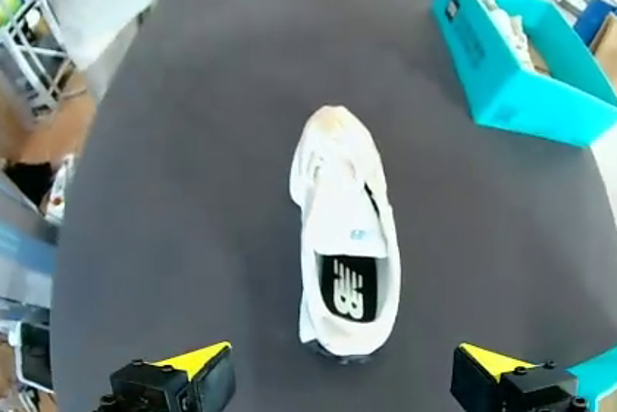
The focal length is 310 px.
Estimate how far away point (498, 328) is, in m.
0.36
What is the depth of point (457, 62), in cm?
48.0
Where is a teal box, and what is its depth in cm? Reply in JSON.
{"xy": [523, 74], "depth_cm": 32.8}
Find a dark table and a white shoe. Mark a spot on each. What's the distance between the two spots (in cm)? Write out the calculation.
Dark table: pixel (185, 169), depth: about 36.3 cm
White shoe: pixel (347, 244), depth: about 26.5 cm
Gap in the image plane: about 23.2 cm
Depth gap = 36.3 - 26.5 = 9.8 cm
Straight-line distance = sqrt(gap in the image plane^2 + depth gap^2) = sqrt(23.2^2 + 9.8^2) = 25.2 cm
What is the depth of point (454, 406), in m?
0.32
